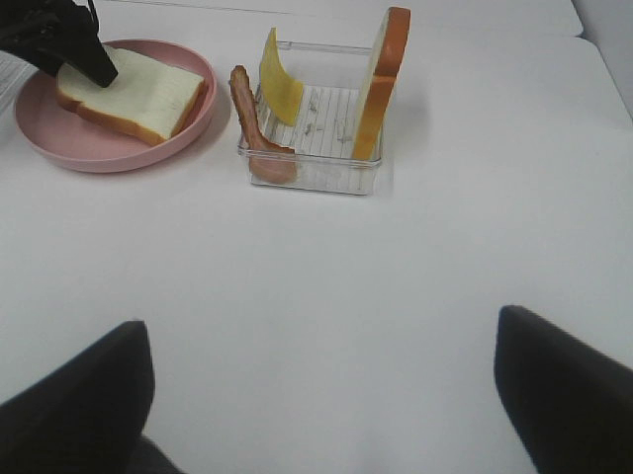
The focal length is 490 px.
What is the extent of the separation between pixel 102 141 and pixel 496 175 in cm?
40.3

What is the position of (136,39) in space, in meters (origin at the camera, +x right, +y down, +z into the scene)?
(-0.213, -0.213, 0.591)

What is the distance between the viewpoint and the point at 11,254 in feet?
1.410

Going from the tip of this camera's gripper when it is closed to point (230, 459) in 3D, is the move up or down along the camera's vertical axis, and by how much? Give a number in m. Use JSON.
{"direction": "down", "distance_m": 0.127}

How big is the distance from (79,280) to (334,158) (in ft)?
0.787

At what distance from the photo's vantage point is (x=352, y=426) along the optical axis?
1.121 feet

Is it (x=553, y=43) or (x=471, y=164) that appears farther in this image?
(x=553, y=43)

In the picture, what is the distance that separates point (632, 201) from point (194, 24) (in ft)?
1.846

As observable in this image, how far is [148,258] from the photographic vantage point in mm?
429

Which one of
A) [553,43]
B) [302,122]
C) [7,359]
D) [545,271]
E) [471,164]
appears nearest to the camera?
[7,359]

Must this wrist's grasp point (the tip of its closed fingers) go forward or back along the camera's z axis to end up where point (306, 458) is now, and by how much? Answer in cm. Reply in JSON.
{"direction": "forward", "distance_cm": 20.8}

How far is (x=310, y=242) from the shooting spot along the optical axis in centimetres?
44.2

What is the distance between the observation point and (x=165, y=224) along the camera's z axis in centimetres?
45.3

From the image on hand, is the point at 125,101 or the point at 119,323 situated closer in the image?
the point at 119,323

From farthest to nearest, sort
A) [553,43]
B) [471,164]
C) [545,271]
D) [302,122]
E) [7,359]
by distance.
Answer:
[553,43] > [302,122] > [471,164] > [545,271] > [7,359]

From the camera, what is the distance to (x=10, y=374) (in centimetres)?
36.3

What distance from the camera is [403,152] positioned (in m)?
0.518

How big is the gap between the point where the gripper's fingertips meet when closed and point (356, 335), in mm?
273

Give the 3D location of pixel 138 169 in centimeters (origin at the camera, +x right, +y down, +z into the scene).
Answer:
(-17.8, -5.0, 49.6)

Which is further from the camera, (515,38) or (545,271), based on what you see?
(515,38)

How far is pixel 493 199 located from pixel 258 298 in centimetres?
24.3

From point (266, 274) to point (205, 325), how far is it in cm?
6.6

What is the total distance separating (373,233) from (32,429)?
387 mm

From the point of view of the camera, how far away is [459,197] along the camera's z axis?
478 millimetres

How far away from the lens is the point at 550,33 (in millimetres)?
670

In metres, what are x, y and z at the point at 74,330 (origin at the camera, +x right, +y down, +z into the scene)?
(-0.187, 0.086, 0.385)

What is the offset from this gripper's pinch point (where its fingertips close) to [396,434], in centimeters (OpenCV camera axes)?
(5.4, 11.6, 21.8)
